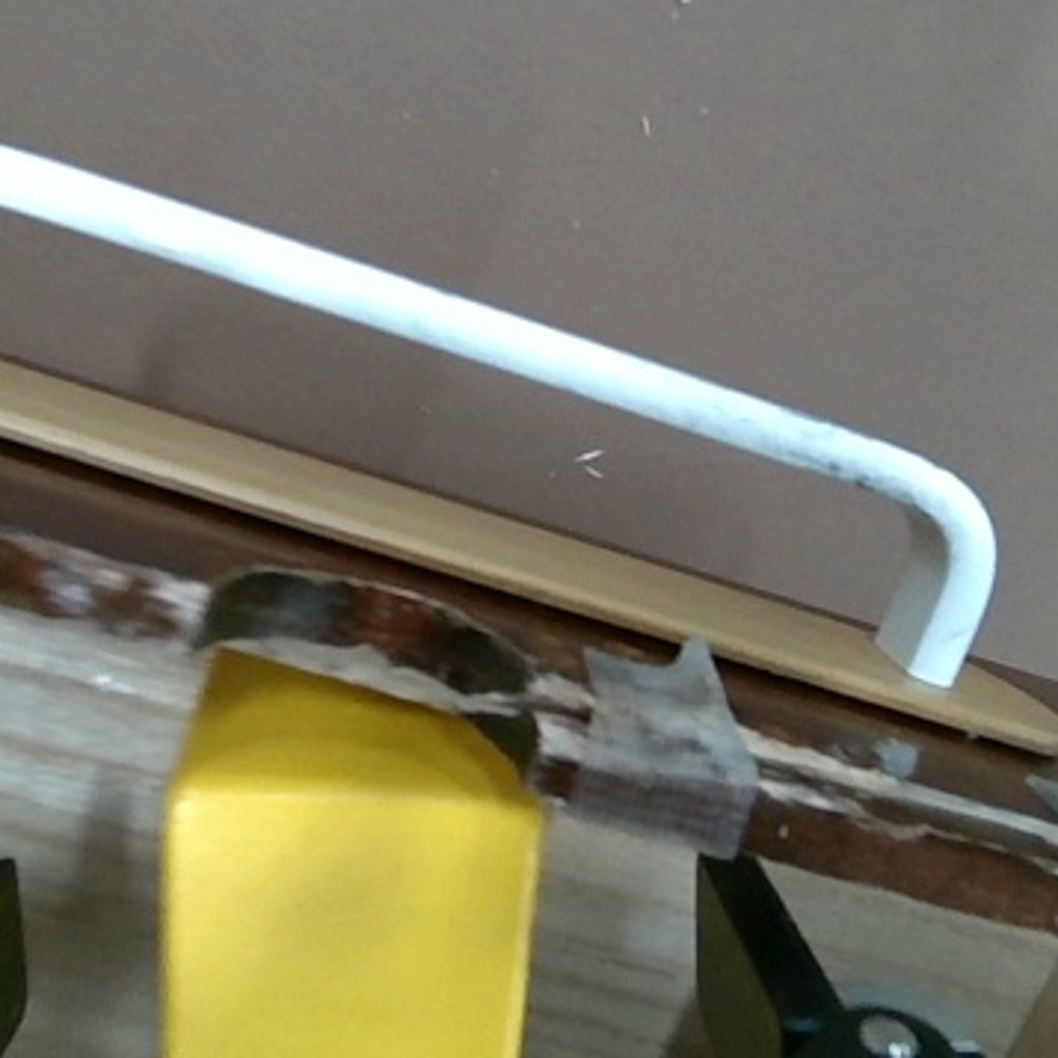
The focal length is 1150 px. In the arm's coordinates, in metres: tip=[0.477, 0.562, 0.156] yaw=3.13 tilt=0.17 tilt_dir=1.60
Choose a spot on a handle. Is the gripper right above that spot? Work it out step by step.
Handle: at (404, 321)
Spot straight below the gripper: (361, 875)
Gap right in the image ~ 0.008 m
Gap up in the image ~ 0.078 m
Image right, in the arm's axes = (cos(yaw), sin(yaw)) = (cos(3.13), sin(3.13)) = (-1.000, 0.012)
Image up, in the arm's axes = (-sin(yaw), cos(yaw)) = (-0.012, -1.000)
Move = gap right * image right + gap up * image up = 0.008 * (-1.000, 0.012) + 0.078 * (-0.012, -1.000) = (-0.009, -0.078) m
New position = tip + move = (0.477, 0.562) + (-0.009, -0.078) = (0.468, 0.484) m
Length of the move = sqrt((-0.009)**2 + (-0.078)**2) = 0.079 m
Lined up (within 0.02 m)? 0.079 >= 0.02, so no
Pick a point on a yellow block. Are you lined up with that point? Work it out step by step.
Yellow block: at (351, 887)
Spot straight below the gripper: (361, 875)
Gap right in the image ~ 0.001 m
Gap up in the image ~ 0.021 m
Image right, in the arm's axes = (cos(yaw), sin(yaw)) = (cos(3.13), sin(3.13)) = (-1.000, 0.012)
Image up, in the arm's axes = (-sin(yaw), cos(yaw)) = (-0.012, -1.000)
Move = gap right * image right + gap up * image up = 0.001 * (-1.000, 0.012) + 0.021 * (-0.012, -1.000) = (-0.001, -0.021) m
New position = tip + move = (0.477, 0.562) + (-0.001, -0.021) = (0.476, 0.541) m
Length of the move = sqrt((-0.001)**2 + (-0.021)**2) = 0.021 m
Lined up (within 0.02 m)? 0.021 >= 0.02, so no
